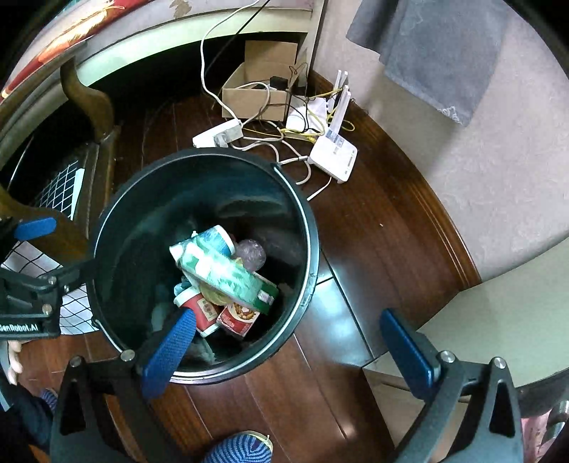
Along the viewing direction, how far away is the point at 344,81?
About 0.544 m

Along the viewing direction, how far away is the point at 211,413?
About 0.308 m

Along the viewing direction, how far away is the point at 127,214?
About 0.210 m

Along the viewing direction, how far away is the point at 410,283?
About 0.440 m

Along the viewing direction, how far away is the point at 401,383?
About 0.234 m

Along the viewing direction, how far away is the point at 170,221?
About 0.290 m

